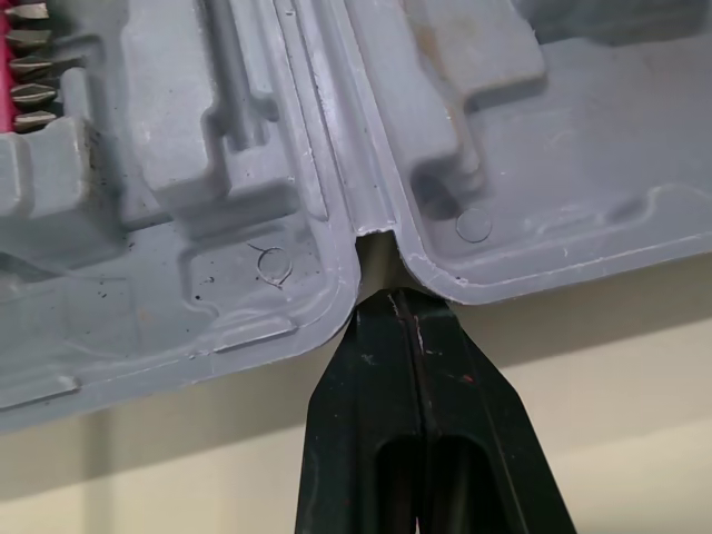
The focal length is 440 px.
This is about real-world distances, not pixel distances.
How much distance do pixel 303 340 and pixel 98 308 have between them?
0.191ft

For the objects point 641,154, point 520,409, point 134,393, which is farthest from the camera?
point 641,154

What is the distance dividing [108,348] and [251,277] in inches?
1.45

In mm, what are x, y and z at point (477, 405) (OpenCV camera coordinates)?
(16, 19, 60)

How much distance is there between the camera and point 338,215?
0.273ft

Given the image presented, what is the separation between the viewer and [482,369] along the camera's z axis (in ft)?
0.215

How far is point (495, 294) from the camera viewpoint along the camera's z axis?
0.255 feet

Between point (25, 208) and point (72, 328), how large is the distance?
0.029 m

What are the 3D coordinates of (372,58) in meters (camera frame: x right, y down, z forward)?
(0.003, -0.044, 0.092)

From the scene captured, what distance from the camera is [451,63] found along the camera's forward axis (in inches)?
4.05

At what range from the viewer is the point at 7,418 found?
83 mm

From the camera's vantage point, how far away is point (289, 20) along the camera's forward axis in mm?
93

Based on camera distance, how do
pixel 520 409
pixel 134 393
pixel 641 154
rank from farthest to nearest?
pixel 641 154 → pixel 134 393 → pixel 520 409

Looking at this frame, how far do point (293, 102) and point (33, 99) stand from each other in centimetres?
7.1

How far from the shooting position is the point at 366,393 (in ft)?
0.205

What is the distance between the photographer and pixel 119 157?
10.8 cm

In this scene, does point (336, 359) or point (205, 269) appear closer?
point (336, 359)

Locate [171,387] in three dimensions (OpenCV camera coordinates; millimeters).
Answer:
(-35, 23, 81)

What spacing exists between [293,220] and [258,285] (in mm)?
17

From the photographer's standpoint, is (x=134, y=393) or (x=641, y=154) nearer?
(x=134, y=393)

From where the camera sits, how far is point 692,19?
0.109m

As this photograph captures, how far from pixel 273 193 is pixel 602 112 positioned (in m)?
0.082
